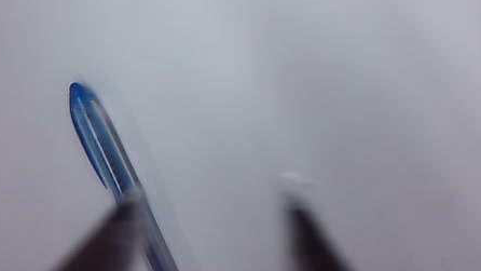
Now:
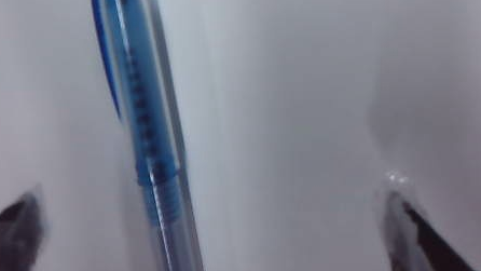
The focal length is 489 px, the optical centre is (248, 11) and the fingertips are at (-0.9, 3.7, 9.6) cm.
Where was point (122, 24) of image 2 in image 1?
[91, 127]
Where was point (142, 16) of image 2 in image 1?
[101, 121]
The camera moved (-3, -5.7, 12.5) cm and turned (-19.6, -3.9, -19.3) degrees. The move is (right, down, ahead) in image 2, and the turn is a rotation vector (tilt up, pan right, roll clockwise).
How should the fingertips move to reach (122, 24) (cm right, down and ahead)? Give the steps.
Match in image 1: (91, 127)
Lens distortion: small
With the camera's turn undone = (91, 127) rotated by (19.6, 3.9, 19.3) degrees = (126, -92)
Parallax in y = -92 − 24 = -116 px
Pixels from centre = -92 − 11 = -103 px
Depth = (focal length × move down − pixels from centre × move ahead) / parallax = (489 × (-5.7) − (-103) × 12.5) / (-116) = (-2787.3 − (-1287.5)) / (-116) = -1499.8 / (-116) = 12.9 cm
Right of the camera = (x − centre x) × depth / focal length = (122 − 248) × 12.9 / 489 = -3.3 cm
Down from the camera = (y − centre y) × depth / focal length = (24 − 11) × 12.9 / 489 = 0.3 cm
From the fingertips = (right, down, depth) − fingertips = (-3.3, 0.3, 12.9) − (-0.9, 3.7, 9.6) = (-2.4, -3.4, 3.3) cm
Between the fingers? no
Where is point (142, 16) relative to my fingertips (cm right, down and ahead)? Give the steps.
Match in image 1: (101, 121)
Lens distortion: small
With the camera's turn undone = (101, 121) rotated by (19.6, 3.9, 19.3) degrees = (137, -94)
Parallax in y = -94 − 16 = -110 px
Pixels from centre = -94 − 11 = -105 px
Depth = (focal length × move down − pixels from centre × move ahead) / parallax = (489 × (-5.7) − (-105) × 12.5) / (-110) = (-2787.3 − (-1312.5)) / (-110) = -1474.8 / (-110) = 13.4 cm
Right of the camera = (x − centre x) × depth / focal length = (142 − 248) × 13.4 / 489 = -2.9 cm
Down from the camera = (y − centre y) × depth / focal length = (16 − 11) × 13.4 / 489 = 0.1 cm
From the fingertips = (right, down, depth) − fingertips = (-2.9, 0.1, 13.4) − (-0.9, 3.7, 9.6) = (-2.0, -3.6, 3.8) cm
Between the fingers? no
